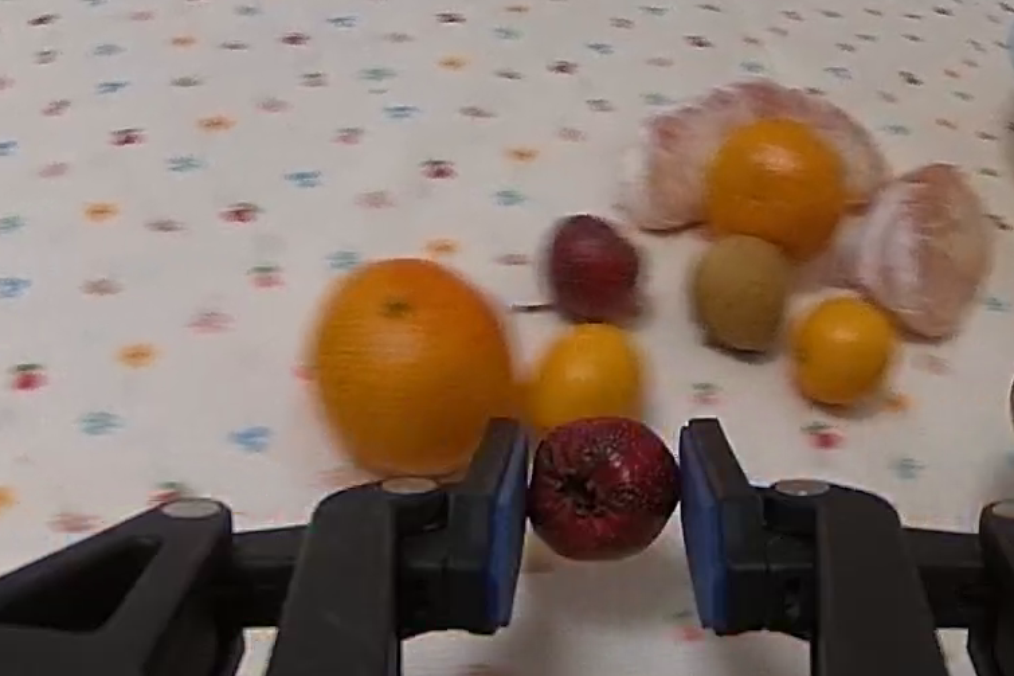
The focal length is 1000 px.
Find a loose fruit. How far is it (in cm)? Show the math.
Position in the image: (607, 297)
Edges: (544, 268), (642, 268)
Span in the image = 642 − 544 = 98 px
True span ≈ 2.2 cm
Depth = focal length × true span ÷ span in the image = 1000 × 2.2 ÷ 98 = 22.4 cm
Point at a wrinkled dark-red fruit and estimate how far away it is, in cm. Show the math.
Position in the image: (603, 488)
Edges: (603, 418), (603, 561)
Span in the image = 561 − 418 = 143 px
True span ≈ 2.1 cm
Depth = focal length × true span ÷ span in the image = 1000 × 2.1 ÷ 143 = 14.7 cm
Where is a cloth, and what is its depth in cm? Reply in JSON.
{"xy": [218, 62], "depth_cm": 28.7}
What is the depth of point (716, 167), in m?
0.253
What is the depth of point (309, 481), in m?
0.184
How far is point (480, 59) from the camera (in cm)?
31.7
